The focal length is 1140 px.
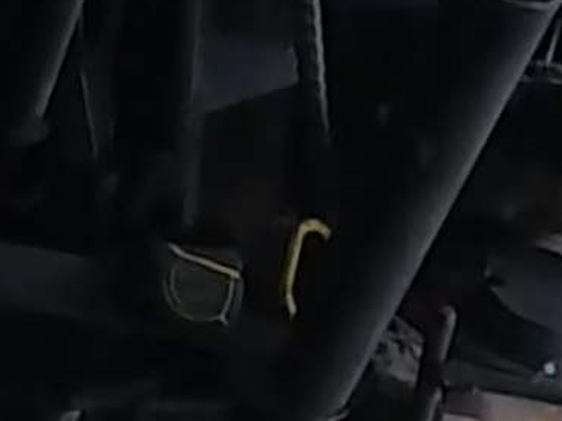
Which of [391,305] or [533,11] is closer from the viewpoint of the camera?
[533,11]

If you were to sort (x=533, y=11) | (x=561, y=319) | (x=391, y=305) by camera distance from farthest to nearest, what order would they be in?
(x=561, y=319) → (x=391, y=305) → (x=533, y=11)

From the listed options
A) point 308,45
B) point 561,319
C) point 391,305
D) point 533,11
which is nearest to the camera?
point 533,11

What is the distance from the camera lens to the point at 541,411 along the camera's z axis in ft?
5.923

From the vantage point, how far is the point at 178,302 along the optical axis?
2.294 ft

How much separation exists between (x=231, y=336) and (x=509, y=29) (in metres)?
0.306

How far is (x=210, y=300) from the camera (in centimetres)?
70.8

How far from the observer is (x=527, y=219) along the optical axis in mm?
726

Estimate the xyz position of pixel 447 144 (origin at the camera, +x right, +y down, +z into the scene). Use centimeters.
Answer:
(7.9, -3.1, 54.9)

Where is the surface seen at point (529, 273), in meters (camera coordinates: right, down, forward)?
(0.152, 0.038, 0.718)

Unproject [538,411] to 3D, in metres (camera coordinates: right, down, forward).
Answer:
(0.393, 0.308, 1.806)

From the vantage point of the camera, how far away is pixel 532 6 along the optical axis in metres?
0.501

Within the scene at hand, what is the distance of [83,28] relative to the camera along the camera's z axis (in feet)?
2.497

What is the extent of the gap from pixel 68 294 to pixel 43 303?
0.057 feet

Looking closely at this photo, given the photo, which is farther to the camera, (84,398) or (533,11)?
(84,398)

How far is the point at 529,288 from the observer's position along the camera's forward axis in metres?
0.708

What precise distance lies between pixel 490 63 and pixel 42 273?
0.344 meters

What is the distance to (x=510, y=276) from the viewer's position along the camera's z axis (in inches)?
28.12

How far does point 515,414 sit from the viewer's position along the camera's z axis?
5.908 feet

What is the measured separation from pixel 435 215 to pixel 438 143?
5.6 cm

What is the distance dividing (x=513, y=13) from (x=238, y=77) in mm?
384
